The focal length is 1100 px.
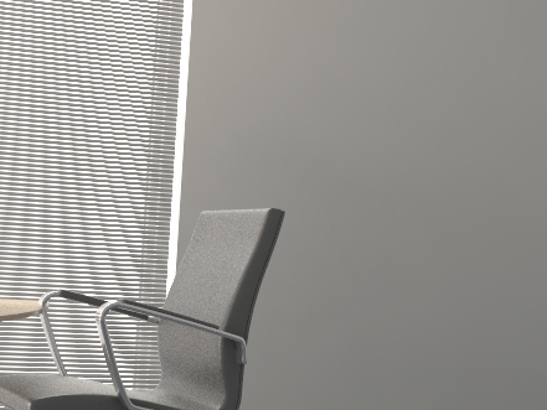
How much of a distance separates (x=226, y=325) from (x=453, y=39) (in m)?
2.43

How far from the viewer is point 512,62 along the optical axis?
498 cm

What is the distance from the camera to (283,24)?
4746 millimetres

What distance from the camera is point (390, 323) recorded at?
4.80m

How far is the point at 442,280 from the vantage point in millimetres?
4857

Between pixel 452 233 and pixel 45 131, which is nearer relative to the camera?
pixel 45 131

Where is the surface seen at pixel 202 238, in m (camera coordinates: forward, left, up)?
(3.33, 0.21, -0.10)

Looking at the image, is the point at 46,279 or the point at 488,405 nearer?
the point at 46,279

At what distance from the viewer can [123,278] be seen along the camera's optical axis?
4.63 m

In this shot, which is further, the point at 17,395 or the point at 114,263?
the point at 114,263

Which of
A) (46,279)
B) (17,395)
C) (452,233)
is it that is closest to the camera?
(17,395)

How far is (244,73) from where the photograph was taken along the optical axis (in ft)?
15.4

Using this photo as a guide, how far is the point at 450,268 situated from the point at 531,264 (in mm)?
399

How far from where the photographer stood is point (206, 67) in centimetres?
467

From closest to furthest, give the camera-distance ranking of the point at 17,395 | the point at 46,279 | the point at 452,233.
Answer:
the point at 17,395 → the point at 46,279 → the point at 452,233

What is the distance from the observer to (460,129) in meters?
4.90

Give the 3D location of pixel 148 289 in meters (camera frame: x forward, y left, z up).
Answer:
(4.65, 0.52, -0.35)

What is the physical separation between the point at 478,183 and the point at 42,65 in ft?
6.33

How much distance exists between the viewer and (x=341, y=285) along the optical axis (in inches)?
187

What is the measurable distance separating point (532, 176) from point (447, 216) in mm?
463

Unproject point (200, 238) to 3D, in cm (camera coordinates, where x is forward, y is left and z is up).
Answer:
(335, 22, -10)

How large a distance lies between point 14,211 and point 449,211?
1846 mm

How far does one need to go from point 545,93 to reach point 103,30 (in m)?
1.99
